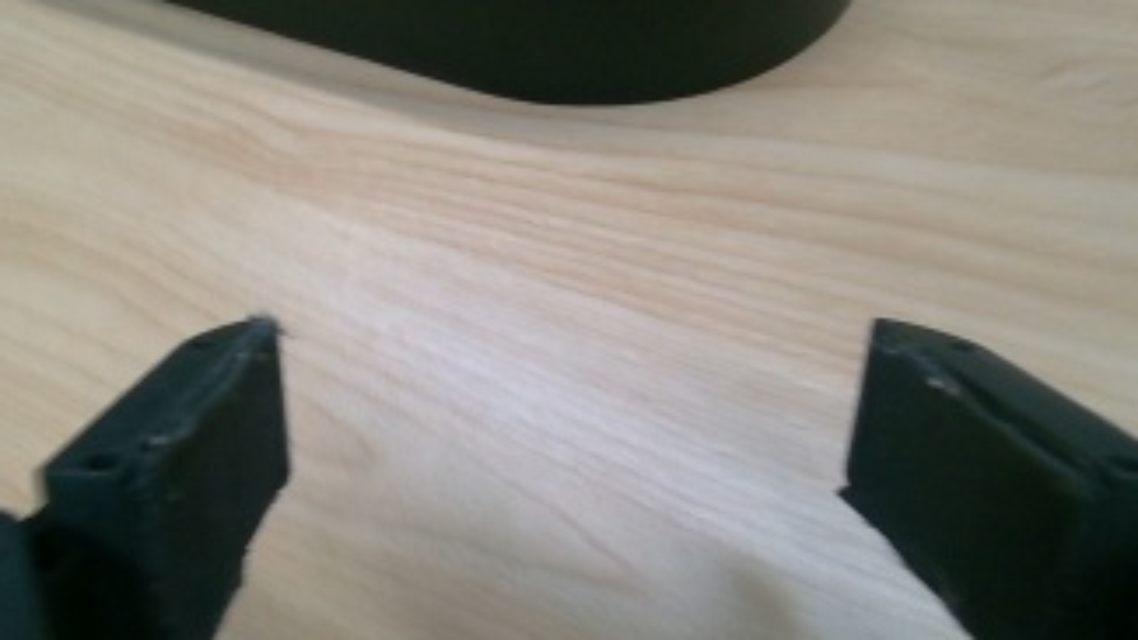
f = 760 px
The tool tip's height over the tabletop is 23 mm.
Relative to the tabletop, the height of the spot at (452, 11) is 20 mm.
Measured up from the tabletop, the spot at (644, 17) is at 23 mm.
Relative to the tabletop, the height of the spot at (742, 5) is 22 mm.
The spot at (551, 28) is 20 mm above the tabletop.
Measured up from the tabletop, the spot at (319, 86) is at 0 mm.
